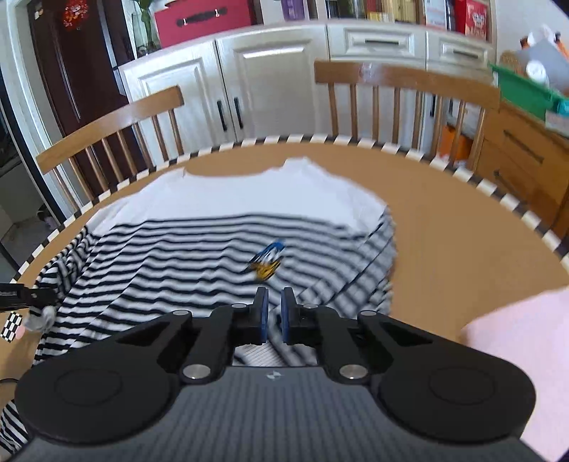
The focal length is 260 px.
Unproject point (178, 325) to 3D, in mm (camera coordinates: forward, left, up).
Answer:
(78, 31, -29)

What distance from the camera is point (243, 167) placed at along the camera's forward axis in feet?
1.31

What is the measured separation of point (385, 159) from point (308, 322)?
34.7cm

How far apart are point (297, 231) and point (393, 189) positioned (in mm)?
145

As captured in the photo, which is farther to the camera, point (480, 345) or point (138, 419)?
point (480, 345)

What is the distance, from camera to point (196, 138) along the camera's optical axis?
1097 millimetres

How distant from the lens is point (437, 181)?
1.023ft

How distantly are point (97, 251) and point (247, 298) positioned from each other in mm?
243

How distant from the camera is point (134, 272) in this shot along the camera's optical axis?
269 millimetres

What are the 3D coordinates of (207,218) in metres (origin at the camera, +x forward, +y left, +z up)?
(0.319, 0.082, 0.024)

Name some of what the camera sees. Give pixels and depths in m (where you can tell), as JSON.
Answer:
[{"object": "pink cloth", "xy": [526, 355]}, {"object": "sweater", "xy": [221, 227], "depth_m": 0.300}, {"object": "green bin", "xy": [526, 92]}]

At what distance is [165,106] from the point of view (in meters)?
0.59

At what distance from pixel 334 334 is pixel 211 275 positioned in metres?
0.19

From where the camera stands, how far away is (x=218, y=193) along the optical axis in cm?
35.5

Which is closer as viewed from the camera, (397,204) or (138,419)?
(138,419)

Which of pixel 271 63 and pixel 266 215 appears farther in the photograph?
pixel 271 63

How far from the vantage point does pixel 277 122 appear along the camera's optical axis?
3.424ft

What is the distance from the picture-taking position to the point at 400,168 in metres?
0.34
